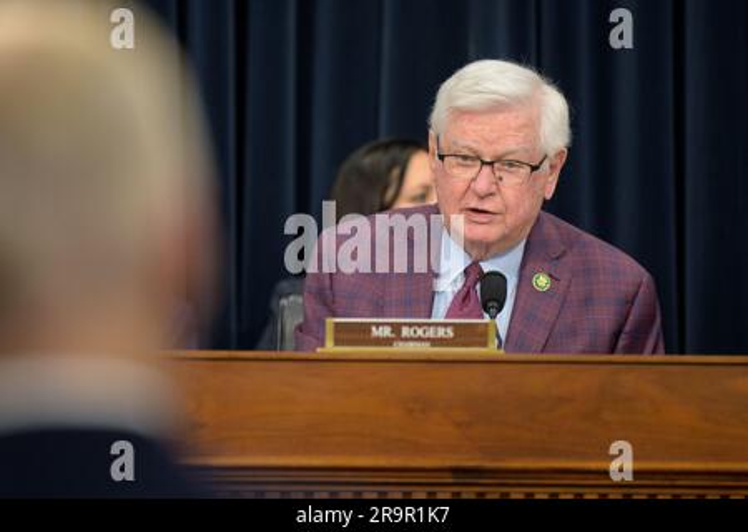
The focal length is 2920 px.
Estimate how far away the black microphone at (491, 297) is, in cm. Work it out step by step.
Opposite edges: (493, 270), (493, 319)
Real size across the view ~ 7.7 cm
Size in pixels = 319 - 270 = 49 px
Distance = focal length * real size / size in pixels = 2920 * 7.7 / 49 = 458.9 cm
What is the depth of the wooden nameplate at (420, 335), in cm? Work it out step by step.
Opposite edges: (324, 335), (498, 335)
Real size across the view ~ 24.4 cm
Size in pixels = 498 - 324 = 174 px
Distance = focal length * real size / size in pixels = 2920 * 24.4 / 174 = 409.5 cm
